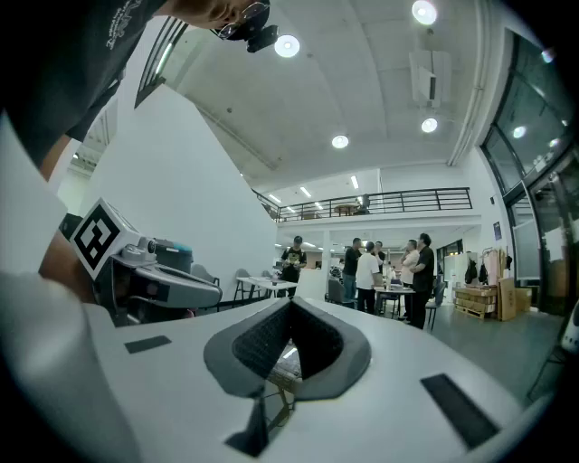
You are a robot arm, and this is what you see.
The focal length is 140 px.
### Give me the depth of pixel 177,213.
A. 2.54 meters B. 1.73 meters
B

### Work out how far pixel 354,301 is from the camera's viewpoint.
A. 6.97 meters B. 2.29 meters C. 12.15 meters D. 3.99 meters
B

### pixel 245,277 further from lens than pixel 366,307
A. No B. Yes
B

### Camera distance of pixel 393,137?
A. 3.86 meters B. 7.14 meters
A

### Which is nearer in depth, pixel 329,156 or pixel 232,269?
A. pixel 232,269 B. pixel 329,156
A

